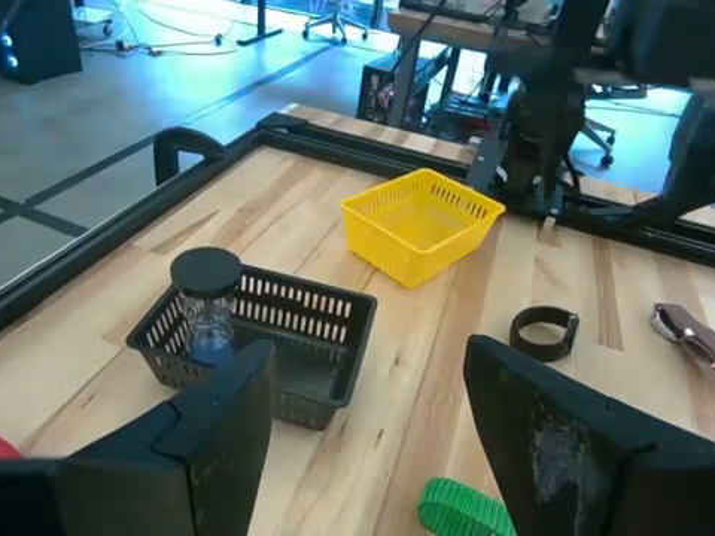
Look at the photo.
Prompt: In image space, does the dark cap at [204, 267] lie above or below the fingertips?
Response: above

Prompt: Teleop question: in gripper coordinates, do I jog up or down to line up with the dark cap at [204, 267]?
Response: down

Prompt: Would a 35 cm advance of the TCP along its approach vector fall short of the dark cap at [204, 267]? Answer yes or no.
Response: no

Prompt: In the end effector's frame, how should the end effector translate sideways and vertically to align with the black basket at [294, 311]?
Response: 4.3 cm to the left; 11.3 cm down

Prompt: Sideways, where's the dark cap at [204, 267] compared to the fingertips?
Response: 9.4 cm to the left

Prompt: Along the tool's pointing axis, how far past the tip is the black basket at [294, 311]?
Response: ~27.0 cm

